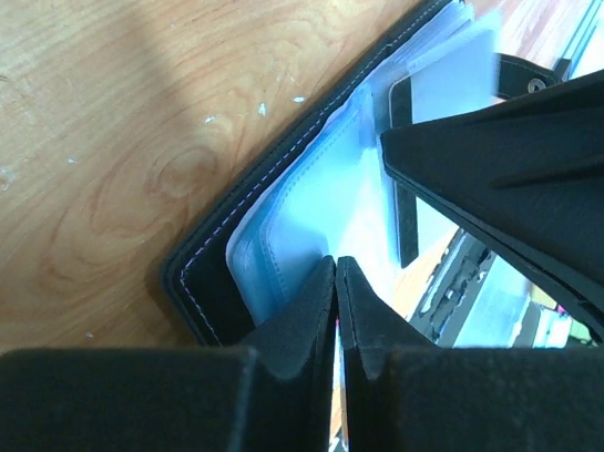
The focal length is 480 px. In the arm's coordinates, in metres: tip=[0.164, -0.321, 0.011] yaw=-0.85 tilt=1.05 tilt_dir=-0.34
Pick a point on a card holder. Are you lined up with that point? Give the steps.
Card holder: pixel (200, 288)
Where the gripper would land if it went straight down: (335, 261)
Gap right in the image ≈ -0.052 m
Gap up in the image ≈ 0.019 m, ignoring height (the point only appears below the landing spot because of the viewpoint)
Image right, in the arm's axes = (cos(yaw), sin(yaw)) = (cos(-0.85), sin(-0.85)) = (0.660, -0.751)
Image up, in the arm's axes = (-sin(yaw), cos(yaw)) = (0.751, 0.660)
Move = gap right · image right + gap up · image up = -0.052 · (0.660, -0.751) + 0.019 · (0.751, 0.660) = (-0.020, 0.052) m
Goal = tip + move = (0.164, -0.321) + (-0.020, 0.052) = (0.144, -0.269) m
Distance to move = √((-0.020)² + 0.052²) = 0.056 m
Lined up (within 0.02 m)? 0.056 ≥ 0.02, so no
